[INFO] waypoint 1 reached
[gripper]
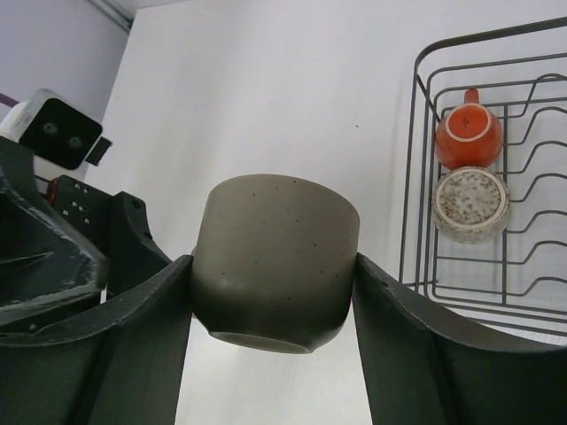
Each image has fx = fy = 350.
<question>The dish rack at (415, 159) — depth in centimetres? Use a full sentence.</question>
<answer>The dish rack at (415, 159) has a depth from the camera of 41.0 cm.</answer>
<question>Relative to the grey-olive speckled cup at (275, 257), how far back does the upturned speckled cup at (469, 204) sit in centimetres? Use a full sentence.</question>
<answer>Taking the grey-olive speckled cup at (275, 257) as the reference, the upturned speckled cup at (469, 204) is farther away by 21.0 cm.</answer>
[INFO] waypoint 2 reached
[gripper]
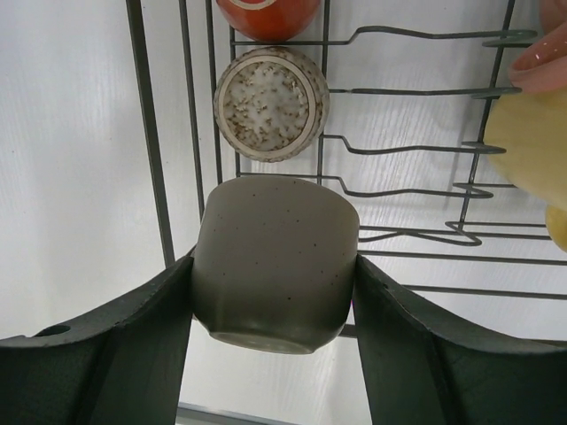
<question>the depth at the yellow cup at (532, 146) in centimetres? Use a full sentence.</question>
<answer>Along the camera's viewing axis, the yellow cup at (532, 146) is 18.4 cm out.</answer>
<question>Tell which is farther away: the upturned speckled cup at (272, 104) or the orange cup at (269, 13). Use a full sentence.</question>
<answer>Comparing how far the upturned speckled cup at (272, 104) and the orange cup at (269, 13) are from the camera, the farther is the upturned speckled cup.</answer>
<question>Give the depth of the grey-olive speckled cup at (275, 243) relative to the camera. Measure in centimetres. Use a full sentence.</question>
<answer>The grey-olive speckled cup at (275, 243) is at a depth of 11.3 cm.</answer>
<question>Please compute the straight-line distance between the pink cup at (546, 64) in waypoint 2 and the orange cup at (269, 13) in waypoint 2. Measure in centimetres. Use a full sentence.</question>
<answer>The distance of the pink cup at (546, 64) in waypoint 2 from the orange cup at (269, 13) in waypoint 2 is about 13.9 cm.</answer>
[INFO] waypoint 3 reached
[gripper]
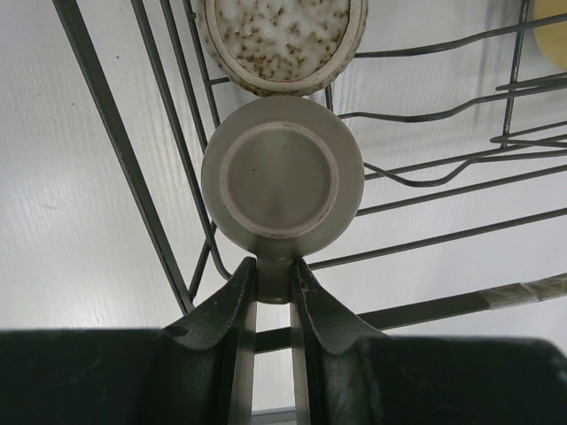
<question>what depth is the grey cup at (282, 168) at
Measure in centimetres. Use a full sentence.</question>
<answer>The camera sees the grey cup at (282, 168) at a depth of 11.7 cm.</answer>
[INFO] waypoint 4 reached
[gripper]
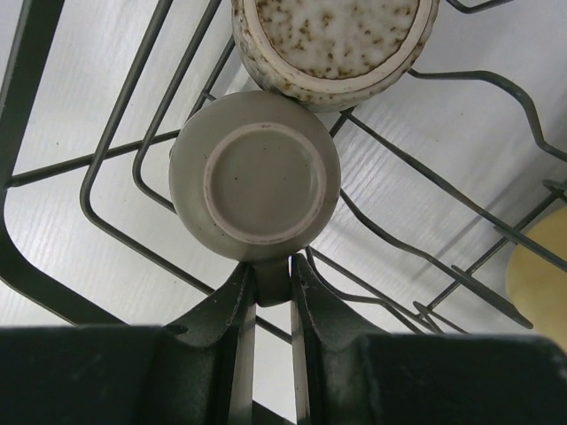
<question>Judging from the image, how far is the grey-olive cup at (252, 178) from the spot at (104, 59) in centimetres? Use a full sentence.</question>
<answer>The 3D distance between the grey-olive cup at (252, 178) and the spot at (104, 59) comes to 13.1 cm.</answer>
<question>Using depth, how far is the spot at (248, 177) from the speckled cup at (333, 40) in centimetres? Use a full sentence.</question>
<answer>In the real scene, the spot at (248, 177) and the speckled cup at (333, 40) are separated by 5.3 cm, point to point.</answer>
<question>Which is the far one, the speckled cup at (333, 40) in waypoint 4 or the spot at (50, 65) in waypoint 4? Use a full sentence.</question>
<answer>Checking the speckled cup at (333, 40) in waypoint 4 against the spot at (50, 65) in waypoint 4, the farther from the camera turns out to be the spot at (50, 65) in waypoint 4.</answer>
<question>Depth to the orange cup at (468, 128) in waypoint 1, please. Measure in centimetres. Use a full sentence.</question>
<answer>Along the camera's viewing axis, the orange cup at (468, 128) in waypoint 1 is 32.1 cm out.</answer>
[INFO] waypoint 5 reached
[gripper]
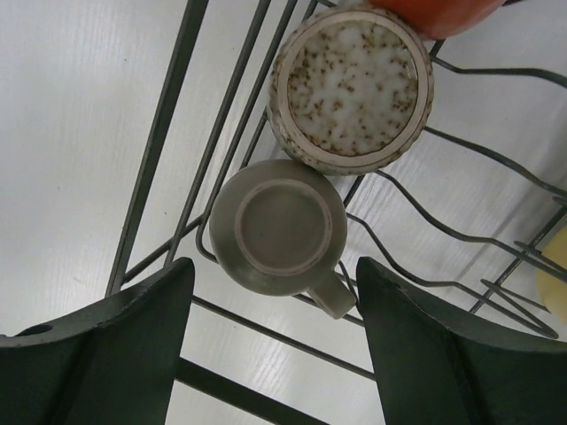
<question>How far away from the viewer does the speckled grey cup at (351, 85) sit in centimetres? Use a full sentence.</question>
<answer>From the viewpoint of this photo, the speckled grey cup at (351, 85) is 14.1 cm away.</answer>
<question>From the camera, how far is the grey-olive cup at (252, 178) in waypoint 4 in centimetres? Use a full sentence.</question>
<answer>The grey-olive cup at (252, 178) in waypoint 4 has a depth from the camera of 11.8 cm.</answer>
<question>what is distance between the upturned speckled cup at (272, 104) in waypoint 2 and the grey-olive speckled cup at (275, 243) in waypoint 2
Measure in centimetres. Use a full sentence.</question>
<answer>The actual distance between the upturned speckled cup at (272, 104) in waypoint 2 and the grey-olive speckled cup at (275, 243) in waypoint 2 is close to 11.9 cm.</answer>
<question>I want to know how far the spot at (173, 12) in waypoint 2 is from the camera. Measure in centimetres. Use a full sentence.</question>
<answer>The scene depth at the spot at (173, 12) in waypoint 2 is 24.3 cm.</answer>
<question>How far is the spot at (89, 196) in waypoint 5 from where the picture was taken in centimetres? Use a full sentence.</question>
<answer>Looking through the camera, the spot at (89, 196) in waypoint 5 is about 24.1 cm away.</answer>
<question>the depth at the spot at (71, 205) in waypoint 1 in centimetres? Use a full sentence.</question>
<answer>Looking through the camera, the spot at (71, 205) in waypoint 1 is about 22.0 cm away.</answer>
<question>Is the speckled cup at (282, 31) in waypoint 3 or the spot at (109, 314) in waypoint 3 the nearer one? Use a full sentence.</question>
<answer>Measured from the camera, the closer of the speckled cup at (282, 31) in waypoint 3 and the spot at (109, 314) in waypoint 3 is the speckled cup at (282, 31) in waypoint 3.</answer>
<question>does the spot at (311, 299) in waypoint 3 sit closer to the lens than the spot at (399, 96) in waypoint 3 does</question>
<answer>yes</answer>
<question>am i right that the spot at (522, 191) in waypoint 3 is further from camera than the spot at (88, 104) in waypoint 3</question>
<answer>yes</answer>
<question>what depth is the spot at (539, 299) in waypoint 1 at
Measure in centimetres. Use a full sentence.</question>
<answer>The distance from the camera to the spot at (539, 299) in waypoint 1 comes out to 33.0 cm.</answer>
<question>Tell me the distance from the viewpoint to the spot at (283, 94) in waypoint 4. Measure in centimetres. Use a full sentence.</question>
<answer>The spot at (283, 94) in waypoint 4 appears at a camera distance of 12.5 cm.</answer>
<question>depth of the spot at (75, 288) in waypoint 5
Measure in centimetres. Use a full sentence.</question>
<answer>The scene depth at the spot at (75, 288) in waypoint 5 is 28.0 cm.</answer>
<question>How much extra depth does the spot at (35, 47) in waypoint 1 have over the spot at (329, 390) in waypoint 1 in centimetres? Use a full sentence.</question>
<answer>The extra depth of the spot at (35, 47) in waypoint 1 over the spot at (329, 390) in waypoint 1 is 23.5 cm.</answer>
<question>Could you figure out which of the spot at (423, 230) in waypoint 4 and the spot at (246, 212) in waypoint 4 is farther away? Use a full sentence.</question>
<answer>Of the spot at (423, 230) in waypoint 4 and the spot at (246, 212) in waypoint 4, the more remote from the camera is the spot at (423, 230) in waypoint 4.</answer>
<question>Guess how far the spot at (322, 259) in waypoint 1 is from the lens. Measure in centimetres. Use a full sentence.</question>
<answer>The distance from the camera to the spot at (322, 259) in waypoint 1 is 11.5 cm.</answer>
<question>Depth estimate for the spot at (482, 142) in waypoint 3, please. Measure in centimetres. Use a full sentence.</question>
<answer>Measured from the camera, the spot at (482, 142) in waypoint 3 is 24.0 cm away.</answer>
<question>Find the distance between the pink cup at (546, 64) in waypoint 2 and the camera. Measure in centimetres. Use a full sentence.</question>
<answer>From the lens, the pink cup at (546, 64) in waypoint 2 is about 16.7 cm away.</answer>
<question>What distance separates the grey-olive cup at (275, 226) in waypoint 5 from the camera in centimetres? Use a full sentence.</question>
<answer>Measured from the camera, the grey-olive cup at (275, 226) in waypoint 5 is 14.8 cm away.</answer>
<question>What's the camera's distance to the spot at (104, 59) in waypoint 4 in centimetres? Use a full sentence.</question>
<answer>The image puts the spot at (104, 59) in waypoint 4 at a depth of 18.6 cm.</answer>
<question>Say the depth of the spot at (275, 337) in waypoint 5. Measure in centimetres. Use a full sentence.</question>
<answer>The spot at (275, 337) in waypoint 5 lies at roughly 27.9 cm from the camera.</answer>
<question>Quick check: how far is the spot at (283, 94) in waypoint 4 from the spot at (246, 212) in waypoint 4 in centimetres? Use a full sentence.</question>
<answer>The distance from the spot at (283, 94) in waypoint 4 to the spot at (246, 212) in waypoint 4 is 4.5 cm.</answer>
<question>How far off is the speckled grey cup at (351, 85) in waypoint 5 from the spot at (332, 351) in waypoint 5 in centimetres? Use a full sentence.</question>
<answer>A straight line from the spot at (332, 351) in waypoint 5 to the speckled grey cup at (351, 85) in waypoint 5 would be 21.7 cm long.</answer>
